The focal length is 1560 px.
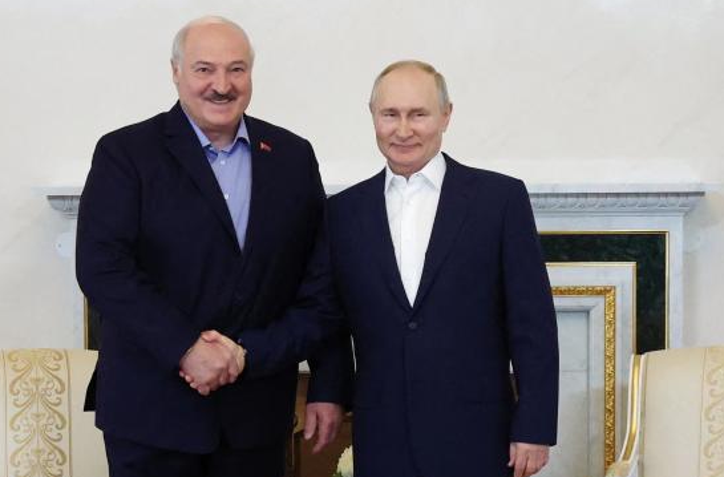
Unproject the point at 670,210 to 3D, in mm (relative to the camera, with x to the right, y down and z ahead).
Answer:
(1049, -94, 5309)

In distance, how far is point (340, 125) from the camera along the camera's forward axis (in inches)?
219

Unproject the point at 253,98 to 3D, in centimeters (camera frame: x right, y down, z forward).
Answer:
(-39, -50, 560)

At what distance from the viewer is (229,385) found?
3687 mm

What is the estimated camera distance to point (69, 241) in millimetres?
5482

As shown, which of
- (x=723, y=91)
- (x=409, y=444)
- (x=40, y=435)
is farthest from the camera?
(x=723, y=91)

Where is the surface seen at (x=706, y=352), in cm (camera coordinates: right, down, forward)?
(104, 35, 471)

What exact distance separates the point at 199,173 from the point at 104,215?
0.25 metres

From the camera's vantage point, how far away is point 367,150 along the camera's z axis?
555 centimetres

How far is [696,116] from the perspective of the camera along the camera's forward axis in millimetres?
5518

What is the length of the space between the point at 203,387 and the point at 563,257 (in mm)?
2097

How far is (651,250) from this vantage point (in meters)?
5.32

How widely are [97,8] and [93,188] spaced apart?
6.78 feet

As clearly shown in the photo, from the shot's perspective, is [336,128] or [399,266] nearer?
[399,266]

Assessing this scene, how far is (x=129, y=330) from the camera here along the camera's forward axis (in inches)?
142

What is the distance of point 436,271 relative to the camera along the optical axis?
11.8 feet

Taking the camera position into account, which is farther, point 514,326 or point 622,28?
point 622,28

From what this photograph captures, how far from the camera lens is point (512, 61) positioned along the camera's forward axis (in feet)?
18.2

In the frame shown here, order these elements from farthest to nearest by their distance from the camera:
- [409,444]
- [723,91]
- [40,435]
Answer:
[723,91] → [40,435] → [409,444]

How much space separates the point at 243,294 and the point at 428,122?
60cm

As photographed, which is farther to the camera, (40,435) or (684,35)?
(684,35)

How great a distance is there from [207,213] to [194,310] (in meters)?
0.23

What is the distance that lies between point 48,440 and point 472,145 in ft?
6.22
